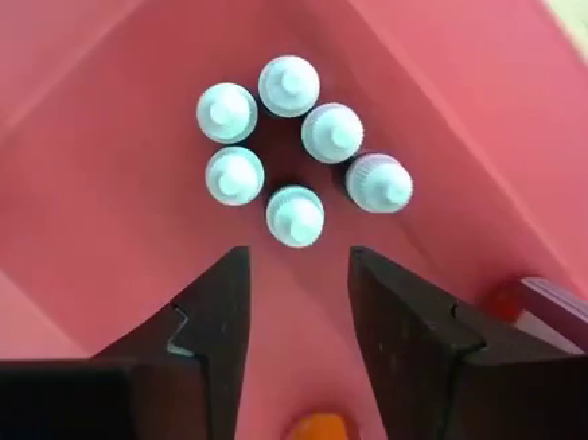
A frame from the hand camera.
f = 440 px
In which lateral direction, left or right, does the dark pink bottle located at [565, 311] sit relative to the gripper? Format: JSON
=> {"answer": "right"}
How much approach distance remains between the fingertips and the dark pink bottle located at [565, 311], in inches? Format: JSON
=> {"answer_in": 0.9}
